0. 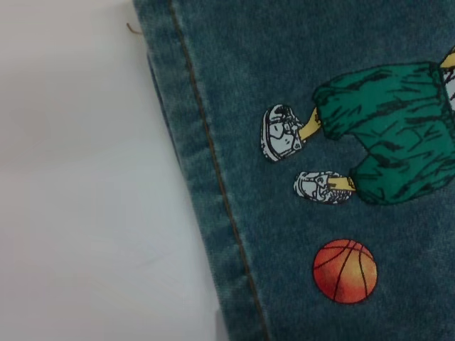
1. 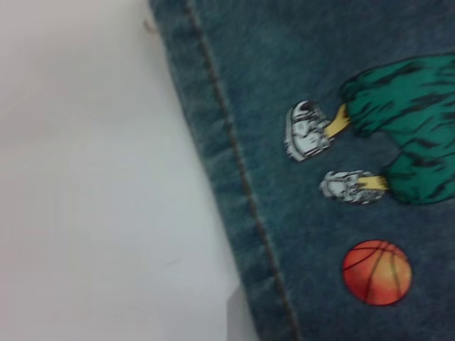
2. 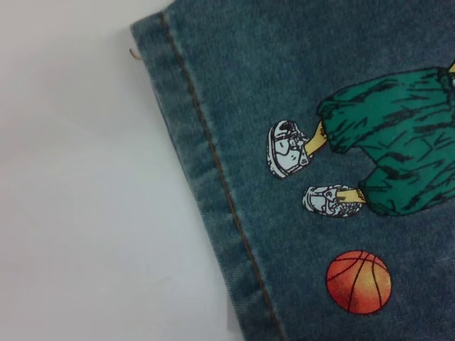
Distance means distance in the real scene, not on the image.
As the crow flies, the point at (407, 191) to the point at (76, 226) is 15.4 centimetres.
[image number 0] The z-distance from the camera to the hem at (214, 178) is 19.5 centimetres.
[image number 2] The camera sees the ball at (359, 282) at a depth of 19.2 centimetres.
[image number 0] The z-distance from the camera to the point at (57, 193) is 20.3 centimetres.
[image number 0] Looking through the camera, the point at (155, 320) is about 19.7 centimetres away.
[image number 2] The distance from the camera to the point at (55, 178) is 21.5 centimetres.
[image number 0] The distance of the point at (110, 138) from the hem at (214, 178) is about 5.3 centimetres.
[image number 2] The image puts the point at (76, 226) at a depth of 21.4 centimetres.
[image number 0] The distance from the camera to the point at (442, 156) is 18.8 centimetres.
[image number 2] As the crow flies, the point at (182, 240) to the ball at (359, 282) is 8.2 centimetres.
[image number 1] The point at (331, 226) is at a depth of 18.6 centimetres.
